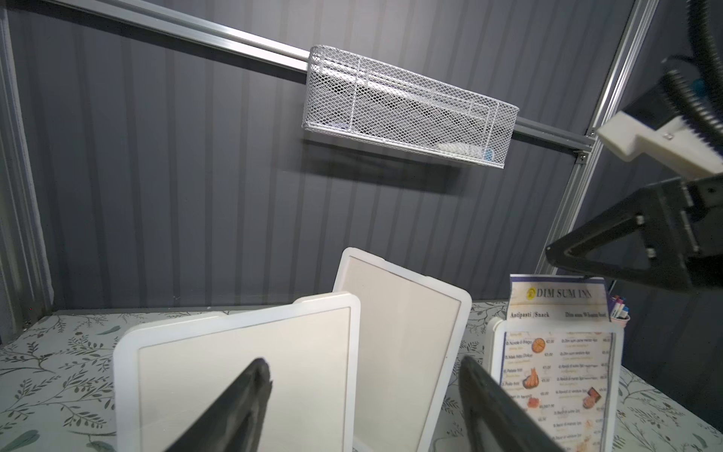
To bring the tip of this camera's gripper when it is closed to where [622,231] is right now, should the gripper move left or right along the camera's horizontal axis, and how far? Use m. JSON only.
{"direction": "right", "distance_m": 0.191}

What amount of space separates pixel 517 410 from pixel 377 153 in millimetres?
519

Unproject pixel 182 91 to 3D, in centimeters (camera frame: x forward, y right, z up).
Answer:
(41.4, -29.3, 20.6)

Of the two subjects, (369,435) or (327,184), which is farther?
(327,184)

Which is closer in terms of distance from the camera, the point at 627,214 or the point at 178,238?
the point at 627,214

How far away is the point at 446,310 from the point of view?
0.923ft

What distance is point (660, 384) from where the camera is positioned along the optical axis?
0.554 metres

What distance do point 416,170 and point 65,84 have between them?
1.985 ft

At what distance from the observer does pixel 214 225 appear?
48.7cm

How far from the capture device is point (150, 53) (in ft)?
1.276

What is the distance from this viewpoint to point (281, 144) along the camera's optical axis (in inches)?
19.05

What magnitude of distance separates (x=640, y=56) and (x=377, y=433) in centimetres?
97.3

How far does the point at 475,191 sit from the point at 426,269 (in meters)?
0.229

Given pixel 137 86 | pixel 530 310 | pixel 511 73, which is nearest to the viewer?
pixel 530 310

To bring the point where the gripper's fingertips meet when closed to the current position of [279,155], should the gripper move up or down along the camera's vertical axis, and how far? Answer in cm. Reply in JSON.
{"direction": "up", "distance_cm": 17.7}

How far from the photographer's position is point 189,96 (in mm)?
419

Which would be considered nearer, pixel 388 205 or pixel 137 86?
pixel 137 86

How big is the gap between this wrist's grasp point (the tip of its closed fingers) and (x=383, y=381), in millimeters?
248

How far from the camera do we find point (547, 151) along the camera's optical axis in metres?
0.680

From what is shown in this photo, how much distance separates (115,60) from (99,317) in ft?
1.278

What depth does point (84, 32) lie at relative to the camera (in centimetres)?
36.0

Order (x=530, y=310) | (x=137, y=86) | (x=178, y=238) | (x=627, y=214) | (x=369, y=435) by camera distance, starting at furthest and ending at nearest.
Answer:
1. (x=178, y=238)
2. (x=137, y=86)
3. (x=369, y=435)
4. (x=530, y=310)
5. (x=627, y=214)

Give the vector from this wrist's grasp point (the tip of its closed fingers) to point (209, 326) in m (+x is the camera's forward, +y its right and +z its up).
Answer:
(0.070, -0.099, -0.011)

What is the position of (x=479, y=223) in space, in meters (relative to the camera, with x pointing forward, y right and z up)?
(0.687, 0.321, 0.005)

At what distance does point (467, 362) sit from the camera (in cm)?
8.9

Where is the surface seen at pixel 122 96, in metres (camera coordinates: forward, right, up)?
(0.391, -0.370, 0.188)

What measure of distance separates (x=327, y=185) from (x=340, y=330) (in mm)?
364
